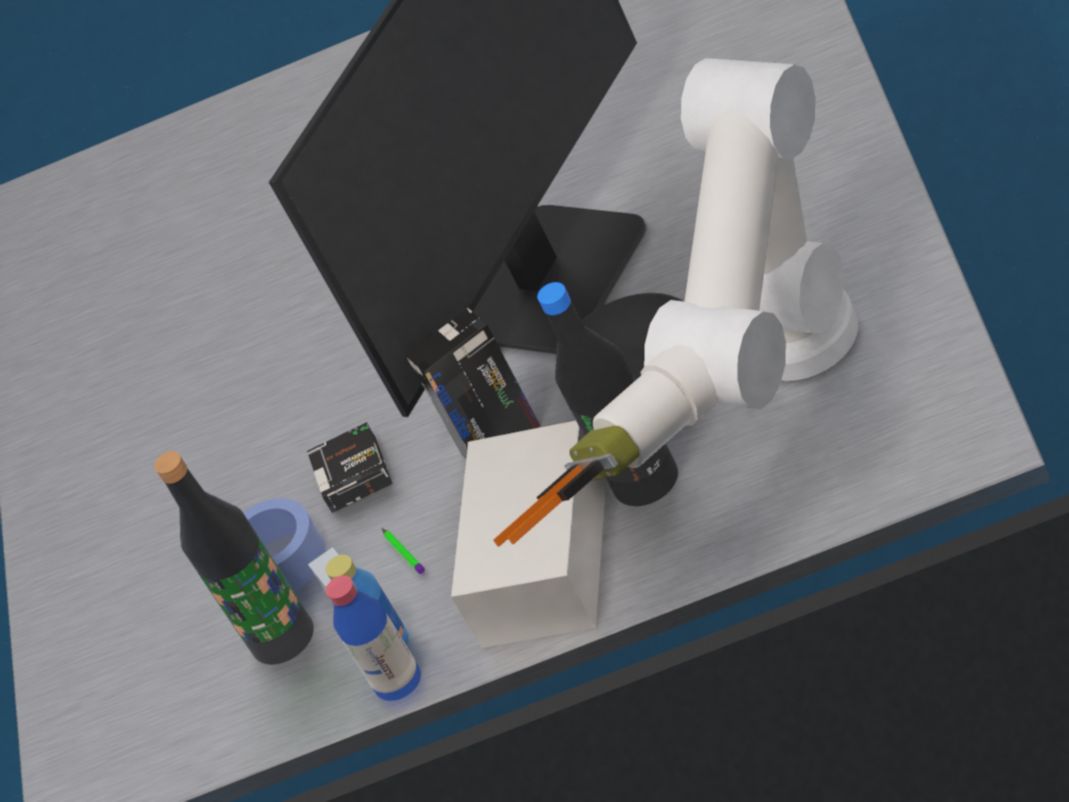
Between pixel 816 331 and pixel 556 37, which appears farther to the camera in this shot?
pixel 556 37

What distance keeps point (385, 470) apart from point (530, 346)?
0.750ft

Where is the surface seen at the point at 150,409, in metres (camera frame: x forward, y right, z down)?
(3.920, -0.465, 0.010)

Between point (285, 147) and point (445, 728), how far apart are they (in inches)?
32.88

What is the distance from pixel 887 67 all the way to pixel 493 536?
1809 millimetres

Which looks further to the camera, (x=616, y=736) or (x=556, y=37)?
(x=556, y=37)

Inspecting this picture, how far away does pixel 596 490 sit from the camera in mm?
3521

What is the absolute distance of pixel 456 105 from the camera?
360.2 centimetres

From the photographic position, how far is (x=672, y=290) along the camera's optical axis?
12.248 ft

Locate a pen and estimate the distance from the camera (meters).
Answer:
(403, 552), 3.588 meters

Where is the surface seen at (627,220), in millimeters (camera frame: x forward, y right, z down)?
(3828, 110, -213)

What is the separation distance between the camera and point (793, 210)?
347.5 centimetres

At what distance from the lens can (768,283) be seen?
3494 mm

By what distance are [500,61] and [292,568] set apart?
61.7cm

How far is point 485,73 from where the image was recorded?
364.2cm

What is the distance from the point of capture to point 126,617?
369.0 centimetres

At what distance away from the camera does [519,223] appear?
3735 mm

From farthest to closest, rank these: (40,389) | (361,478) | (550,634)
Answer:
(40,389)
(361,478)
(550,634)

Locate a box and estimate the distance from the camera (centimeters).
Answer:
[542, 561], 338.7 centimeters
